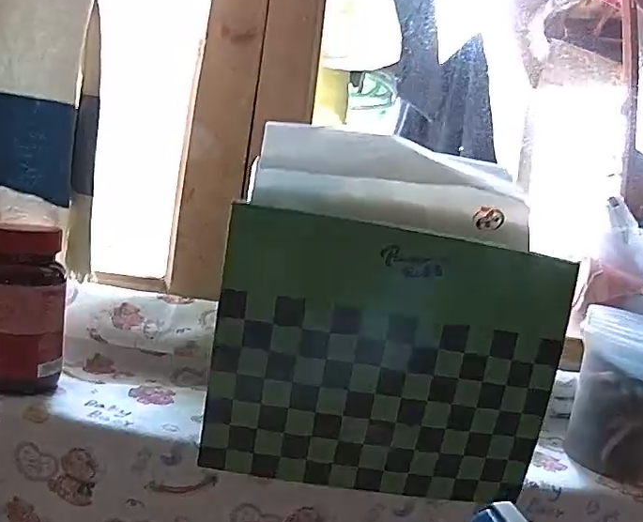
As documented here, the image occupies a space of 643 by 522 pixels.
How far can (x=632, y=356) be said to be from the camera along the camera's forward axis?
33.9 cm

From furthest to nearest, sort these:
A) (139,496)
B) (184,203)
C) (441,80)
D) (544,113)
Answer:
(544,113)
(441,80)
(184,203)
(139,496)

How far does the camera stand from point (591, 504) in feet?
1.025

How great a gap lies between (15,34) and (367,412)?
0.876 feet

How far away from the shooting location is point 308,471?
27.4 cm

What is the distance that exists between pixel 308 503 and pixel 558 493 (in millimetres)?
155

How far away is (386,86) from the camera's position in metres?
0.802

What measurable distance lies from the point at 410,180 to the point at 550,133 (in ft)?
2.517

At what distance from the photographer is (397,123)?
827mm

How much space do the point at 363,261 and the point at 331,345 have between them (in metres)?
0.041

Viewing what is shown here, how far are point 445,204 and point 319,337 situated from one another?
0.099 metres

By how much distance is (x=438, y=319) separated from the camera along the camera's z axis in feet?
0.880

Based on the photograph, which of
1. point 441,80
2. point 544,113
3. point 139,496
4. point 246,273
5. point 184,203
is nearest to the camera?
point 246,273

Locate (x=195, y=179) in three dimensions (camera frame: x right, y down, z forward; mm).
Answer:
(-98, -65, 447)

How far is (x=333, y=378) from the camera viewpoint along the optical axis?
0.881ft

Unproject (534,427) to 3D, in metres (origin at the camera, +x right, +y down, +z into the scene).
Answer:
(0.114, 0.082, 0.278)

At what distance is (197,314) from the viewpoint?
0.417m

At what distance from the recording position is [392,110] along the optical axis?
2.674ft

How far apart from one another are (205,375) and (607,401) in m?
0.283

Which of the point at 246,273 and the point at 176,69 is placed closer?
the point at 246,273

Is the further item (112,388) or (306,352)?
(112,388)

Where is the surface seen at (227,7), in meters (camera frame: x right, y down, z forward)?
(-0.070, -0.213, 0.445)

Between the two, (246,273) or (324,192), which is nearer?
(246,273)
